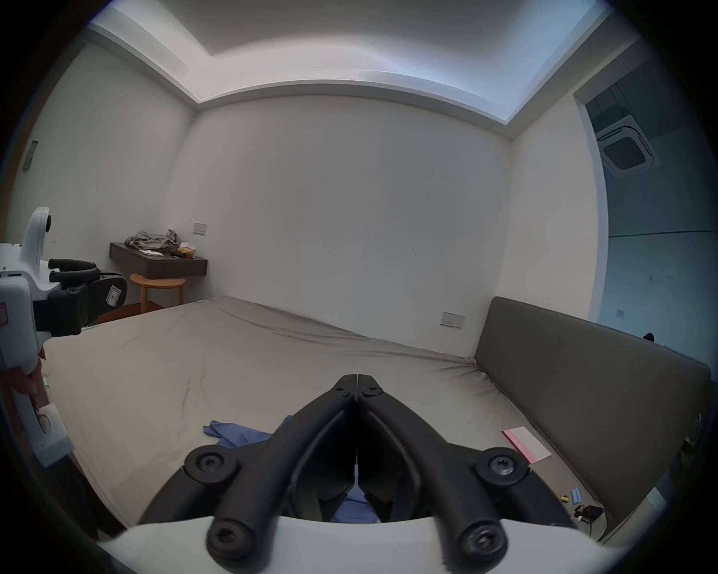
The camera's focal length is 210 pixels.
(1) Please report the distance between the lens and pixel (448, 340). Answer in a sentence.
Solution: From where the picture was taken, pixel (448, 340) is about 55.8 inches away.
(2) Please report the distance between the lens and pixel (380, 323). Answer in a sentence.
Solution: From where the picture was taken, pixel (380, 323) is about 56.9 inches away.
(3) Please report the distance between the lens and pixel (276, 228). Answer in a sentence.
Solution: From where the picture was taken, pixel (276, 228) is about 57.0 inches away.
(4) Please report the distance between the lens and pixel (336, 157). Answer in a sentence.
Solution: From where the picture was taken, pixel (336, 157) is about 53.8 inches away.
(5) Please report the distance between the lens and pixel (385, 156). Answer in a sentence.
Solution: From where the picture was taken, pixel (385, 156) is about 52.8 inches away.
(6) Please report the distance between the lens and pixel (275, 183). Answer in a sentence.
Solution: From where the picture was taken, pixel (275, 183) is about 55.8 inches away.
